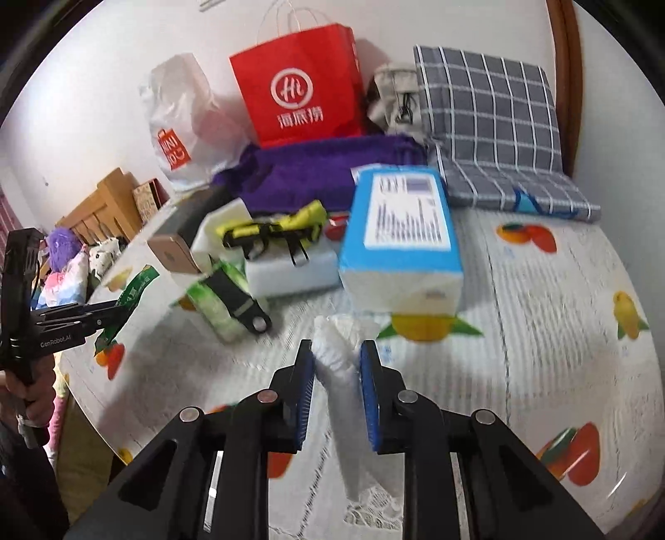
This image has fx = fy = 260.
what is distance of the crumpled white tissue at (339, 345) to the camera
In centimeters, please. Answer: 11.6 centimeters.
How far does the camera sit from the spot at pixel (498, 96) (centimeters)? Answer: 27.4 centimeters.
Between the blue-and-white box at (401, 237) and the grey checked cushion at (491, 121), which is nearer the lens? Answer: The blue-and-white box.
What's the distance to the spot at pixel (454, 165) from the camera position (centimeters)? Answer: 32.5 centimeters.
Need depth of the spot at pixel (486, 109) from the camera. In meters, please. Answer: 0.290 meters.
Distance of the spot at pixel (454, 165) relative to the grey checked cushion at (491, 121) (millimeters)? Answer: 117 millimeters.
